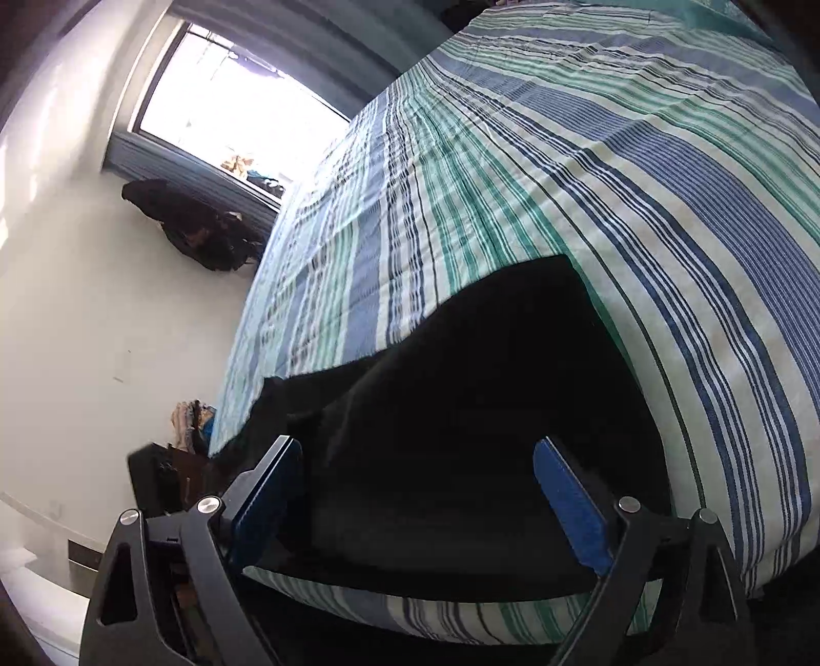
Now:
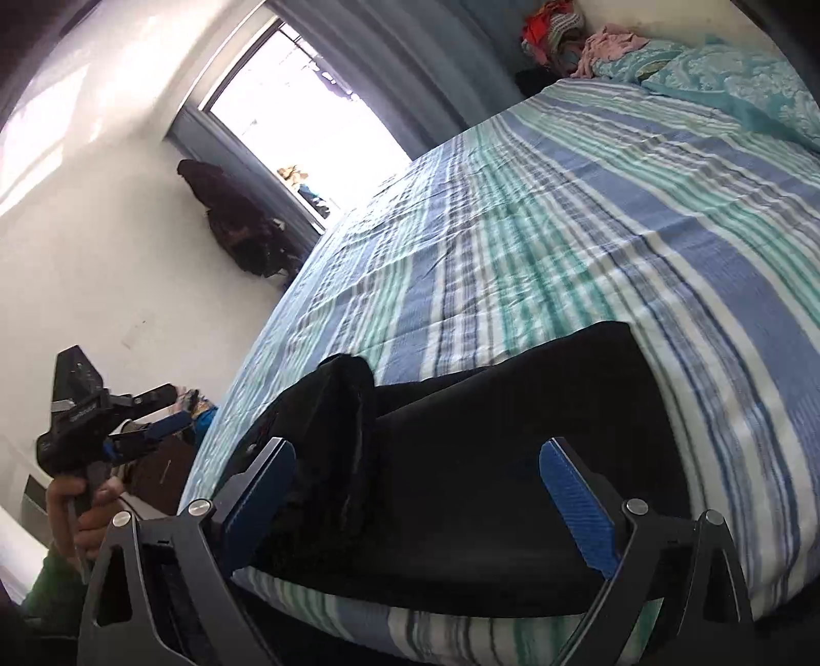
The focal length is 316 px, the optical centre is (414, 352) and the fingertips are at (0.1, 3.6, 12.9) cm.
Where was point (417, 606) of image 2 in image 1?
[416, 594]
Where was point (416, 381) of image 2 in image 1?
[371, 355]
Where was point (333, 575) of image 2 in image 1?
[336, 566]
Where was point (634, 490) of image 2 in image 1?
[616, 465]
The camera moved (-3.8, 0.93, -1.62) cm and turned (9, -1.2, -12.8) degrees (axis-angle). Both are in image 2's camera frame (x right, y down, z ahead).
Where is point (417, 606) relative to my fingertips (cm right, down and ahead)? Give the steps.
In image 1: (416, 594)
Lens distortion: too large to triangulate
Depth by eye ≈ 14.3 cm
Right of the camera ≈ 0.2 cm
Down from the camera ≈ 15.1 cm
From the fingertips = (right, down, depth) − fingertips = (0.2, 15.1, 14.3) − (0.1, 3.6, 12.9) = (0.1, 11.5, 1.4) cm
Between the fingers? no
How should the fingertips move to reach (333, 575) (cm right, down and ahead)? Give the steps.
In image 1: (336, 566)
Lens distortion: too large to triangulate
Depth by eye ≈ 17.8 cm
Right of the camera ≈ -5.7 cm
Down from the camera ≈ 15.8 cm
From the fingertips = (right, down, depth) − fingertips = (-5.7, 15.8, 17.8) − (0.1, 3.6, 12.9) = (-5.8, 12.2, 4.9) cm
Between the fingers? no
